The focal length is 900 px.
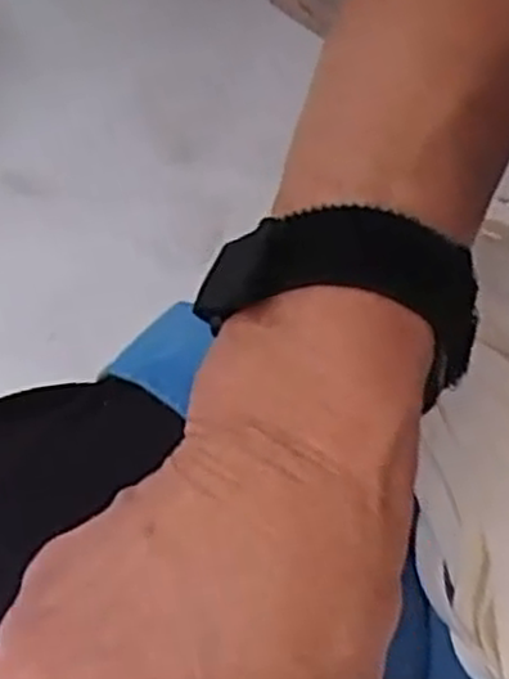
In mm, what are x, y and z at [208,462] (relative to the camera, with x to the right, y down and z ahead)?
(-10, 25, 193)

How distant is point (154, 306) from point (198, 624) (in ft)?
2.122

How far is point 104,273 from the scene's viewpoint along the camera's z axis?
81.1 centimetres

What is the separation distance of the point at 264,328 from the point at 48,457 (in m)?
0.113

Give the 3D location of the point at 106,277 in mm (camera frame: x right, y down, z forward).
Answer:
(-135, -57, 809)

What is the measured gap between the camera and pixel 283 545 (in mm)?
180

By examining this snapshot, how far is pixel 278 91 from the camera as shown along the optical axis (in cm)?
87.4

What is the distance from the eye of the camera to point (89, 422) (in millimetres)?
296

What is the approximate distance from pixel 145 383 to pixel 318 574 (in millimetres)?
130

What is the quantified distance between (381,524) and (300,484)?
0.69 inches

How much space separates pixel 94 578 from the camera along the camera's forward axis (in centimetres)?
19.1

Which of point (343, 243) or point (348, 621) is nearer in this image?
point (348, 621)

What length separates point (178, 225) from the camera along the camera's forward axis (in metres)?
0.829

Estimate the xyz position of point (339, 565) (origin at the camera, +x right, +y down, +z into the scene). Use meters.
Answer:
(0.015, 0.042, 0.182)

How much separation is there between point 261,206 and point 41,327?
0.233 m

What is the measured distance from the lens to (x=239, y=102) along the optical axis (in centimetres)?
86.2

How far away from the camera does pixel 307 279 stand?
0.202m

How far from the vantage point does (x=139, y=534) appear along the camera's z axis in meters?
0.191

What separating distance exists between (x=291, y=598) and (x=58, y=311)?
0.652 metres
